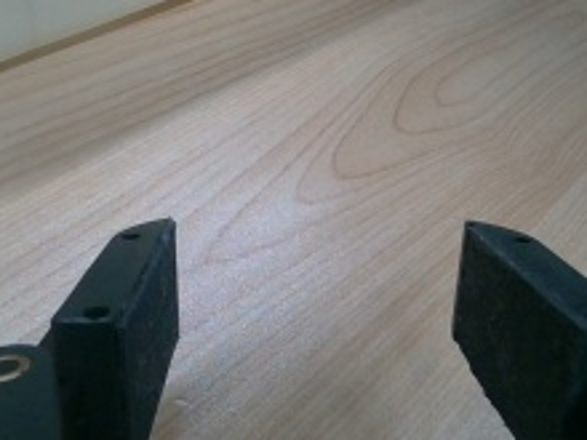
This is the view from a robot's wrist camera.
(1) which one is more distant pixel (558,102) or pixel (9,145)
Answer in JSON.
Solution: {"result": "pixel (558,102)"}
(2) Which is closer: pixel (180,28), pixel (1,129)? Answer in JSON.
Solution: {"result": "pixel (1,129)"}
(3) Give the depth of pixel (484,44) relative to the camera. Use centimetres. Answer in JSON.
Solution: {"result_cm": 21.6}
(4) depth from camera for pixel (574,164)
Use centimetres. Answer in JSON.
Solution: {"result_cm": 18.3}
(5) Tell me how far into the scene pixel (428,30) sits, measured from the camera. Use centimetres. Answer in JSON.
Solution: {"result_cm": 21.5}
